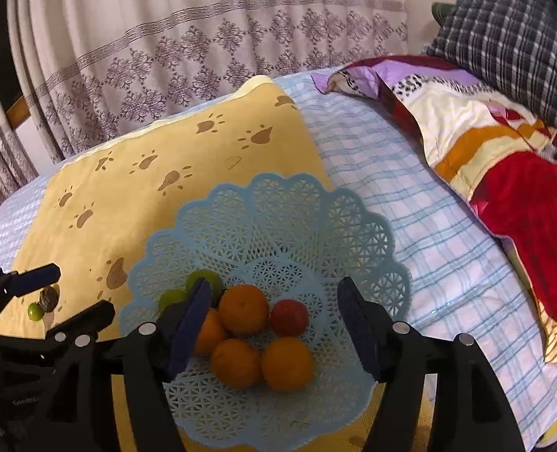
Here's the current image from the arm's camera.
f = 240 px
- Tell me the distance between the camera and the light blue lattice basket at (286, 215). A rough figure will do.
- roughly 220 millimetres
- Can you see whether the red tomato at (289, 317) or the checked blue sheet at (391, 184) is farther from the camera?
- the checked blue sheet
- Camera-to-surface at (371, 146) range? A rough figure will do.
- roughly 311 millimetres
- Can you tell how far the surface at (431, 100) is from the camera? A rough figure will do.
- roughly 245 millimetres
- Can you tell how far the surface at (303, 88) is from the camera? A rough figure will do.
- roughly 462 millimetres
